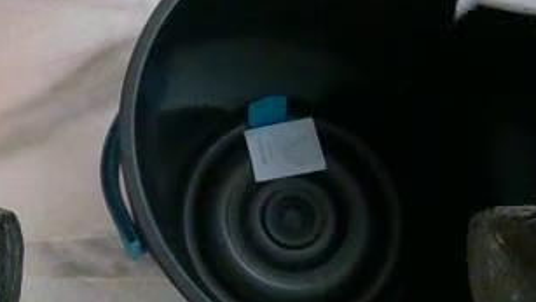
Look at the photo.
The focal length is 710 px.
**Question:** Determine the vector, in centimeters, from the camera's origin to the white card, with components along x right, y down, z forward.
**Answer:** (9.0, -3.0, 69.1)

